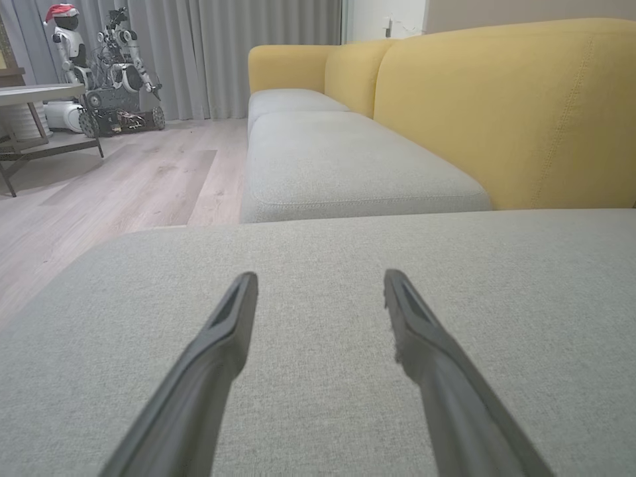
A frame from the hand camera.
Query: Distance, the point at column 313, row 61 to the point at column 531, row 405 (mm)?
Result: 2890 mm.
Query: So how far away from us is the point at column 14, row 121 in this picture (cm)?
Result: 248.4 cm.
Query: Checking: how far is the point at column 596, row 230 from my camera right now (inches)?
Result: 17.8 in.
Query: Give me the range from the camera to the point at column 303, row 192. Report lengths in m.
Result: 0.675 m.
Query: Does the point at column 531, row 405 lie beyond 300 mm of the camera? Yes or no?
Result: No.
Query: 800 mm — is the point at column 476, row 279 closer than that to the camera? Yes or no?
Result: Yes.
